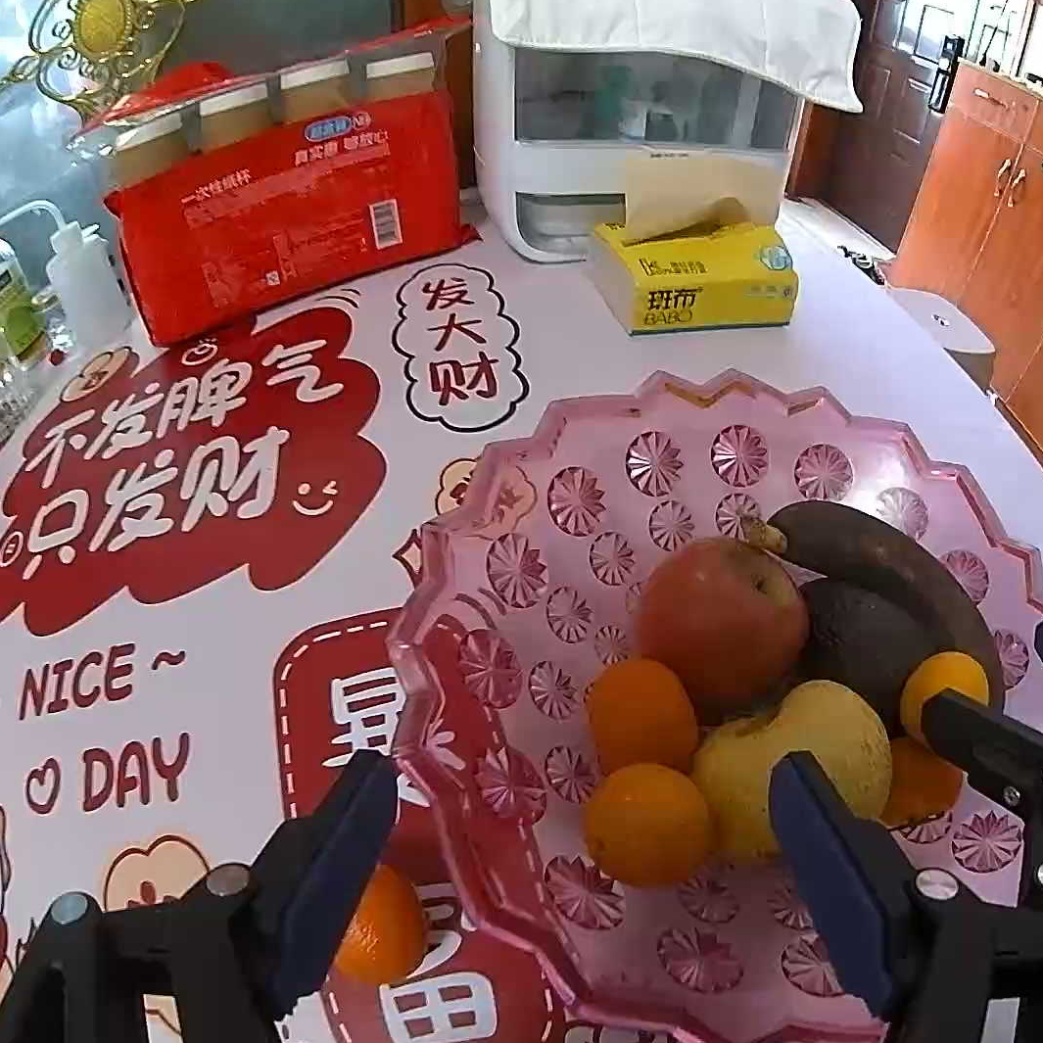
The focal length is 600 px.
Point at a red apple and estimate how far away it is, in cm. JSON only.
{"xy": [723, 614], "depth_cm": 20.9}
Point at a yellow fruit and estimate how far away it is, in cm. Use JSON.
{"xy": [646, 818], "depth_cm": 16.8}
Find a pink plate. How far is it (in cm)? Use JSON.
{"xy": [516, 614], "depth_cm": 22.7}
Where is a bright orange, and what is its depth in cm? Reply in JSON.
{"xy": [385, 936], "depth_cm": 16.6}
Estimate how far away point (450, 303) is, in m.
0.408
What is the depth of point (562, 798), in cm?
20.0
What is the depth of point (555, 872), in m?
0.170
